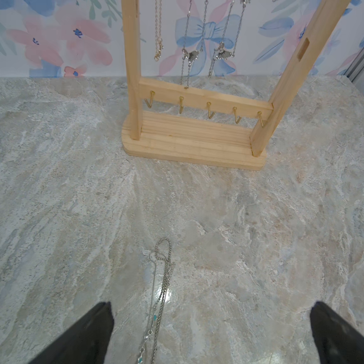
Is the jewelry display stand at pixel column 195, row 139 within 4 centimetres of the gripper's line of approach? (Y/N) Y
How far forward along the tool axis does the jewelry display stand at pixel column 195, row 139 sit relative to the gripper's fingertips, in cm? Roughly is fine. Approximately 30 centimetres
